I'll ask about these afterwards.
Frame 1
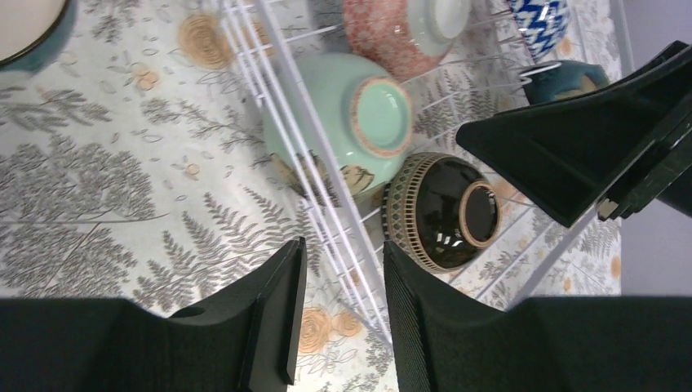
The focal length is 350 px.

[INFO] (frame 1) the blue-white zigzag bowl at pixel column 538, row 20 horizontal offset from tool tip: 0.17 m right
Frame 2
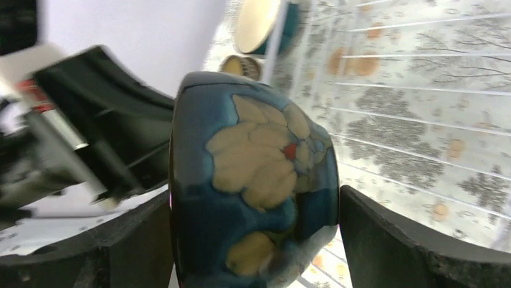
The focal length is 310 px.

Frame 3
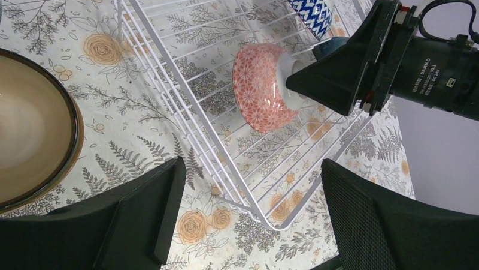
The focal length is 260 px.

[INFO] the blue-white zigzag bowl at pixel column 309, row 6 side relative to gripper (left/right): right
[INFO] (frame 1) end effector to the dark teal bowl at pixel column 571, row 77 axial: 0.23 m
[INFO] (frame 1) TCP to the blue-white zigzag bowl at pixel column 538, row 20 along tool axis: 0.24 m
